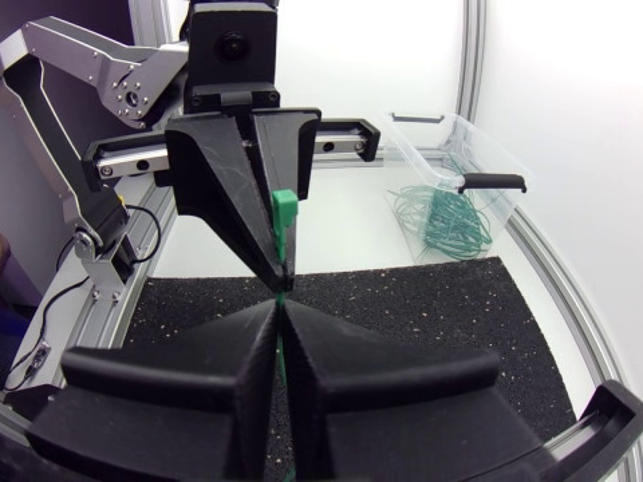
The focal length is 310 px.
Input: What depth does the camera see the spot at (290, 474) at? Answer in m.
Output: 0.234 m
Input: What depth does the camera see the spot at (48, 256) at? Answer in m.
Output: 1.093 m
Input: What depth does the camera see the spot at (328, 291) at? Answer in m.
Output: 0.422 m
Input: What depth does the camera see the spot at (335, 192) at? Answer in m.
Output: 0.642 m
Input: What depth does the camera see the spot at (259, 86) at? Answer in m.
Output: 0.141 m
